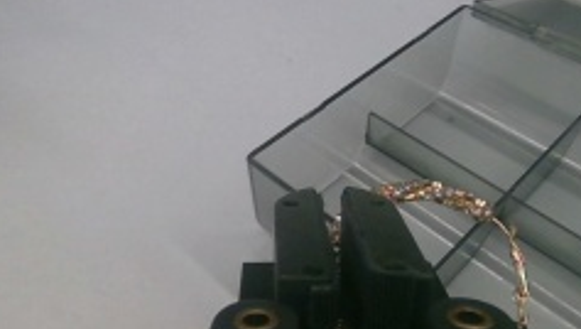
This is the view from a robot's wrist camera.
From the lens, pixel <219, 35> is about 29.7 cm away.
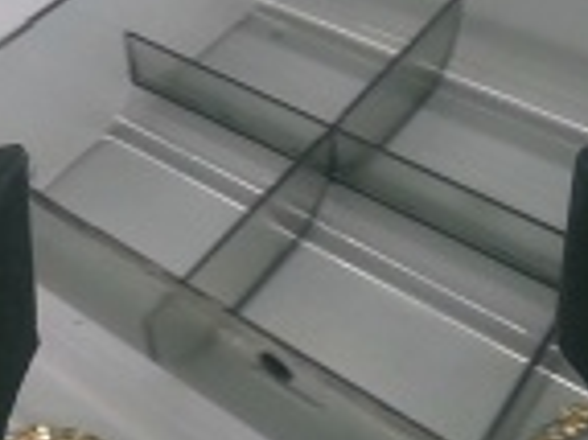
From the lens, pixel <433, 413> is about 17.9 cm away.
